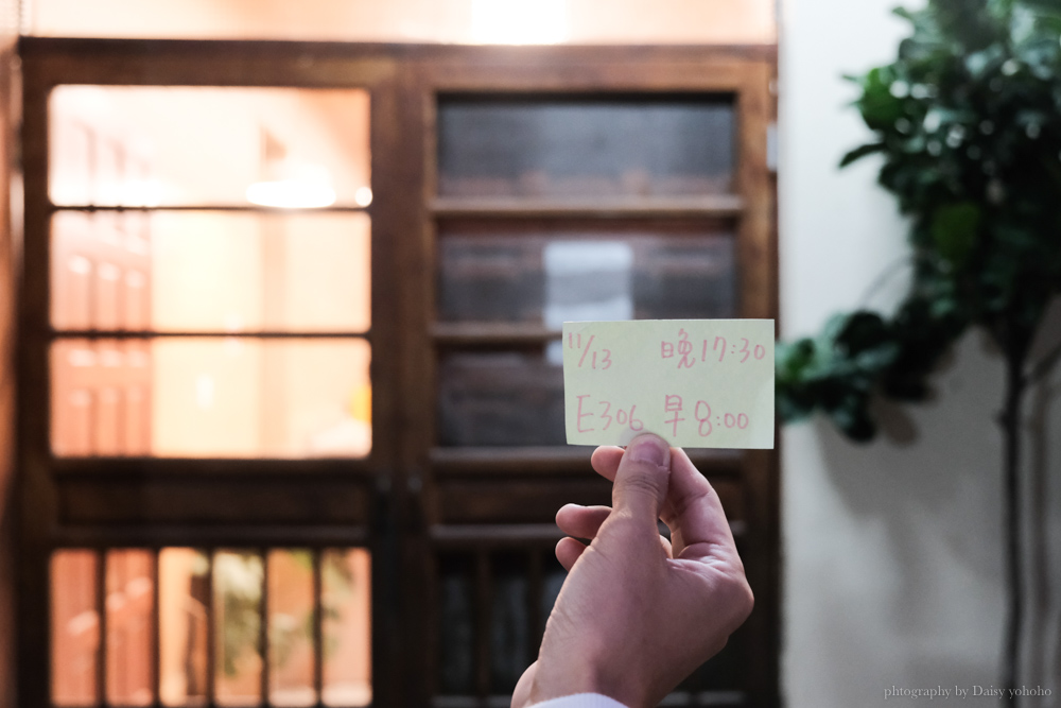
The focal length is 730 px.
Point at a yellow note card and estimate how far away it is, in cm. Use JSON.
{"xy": [671, 381], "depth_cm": 30.9}
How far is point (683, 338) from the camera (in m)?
0.307
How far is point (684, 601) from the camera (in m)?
0.301
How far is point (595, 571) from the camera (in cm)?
29.6
